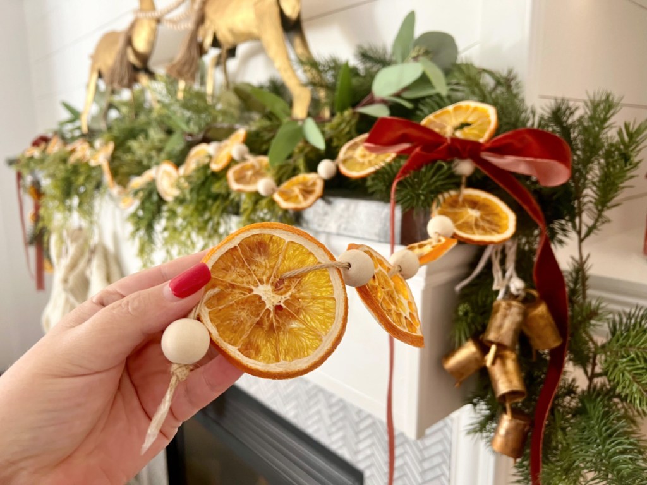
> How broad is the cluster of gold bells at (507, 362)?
7.9 cm wide.
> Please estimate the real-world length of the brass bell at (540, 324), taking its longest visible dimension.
That's around 4.2 cm.
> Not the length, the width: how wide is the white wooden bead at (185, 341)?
1.9 cm or so.
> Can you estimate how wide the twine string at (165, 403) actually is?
That'd be about 0.4 cm.
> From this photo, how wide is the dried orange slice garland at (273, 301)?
It measures about 6.7 cm.
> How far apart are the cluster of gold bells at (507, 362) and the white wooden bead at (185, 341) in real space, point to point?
They're about 24.0 cm apart.
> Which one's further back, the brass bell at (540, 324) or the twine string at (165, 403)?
It would be the brass bell.
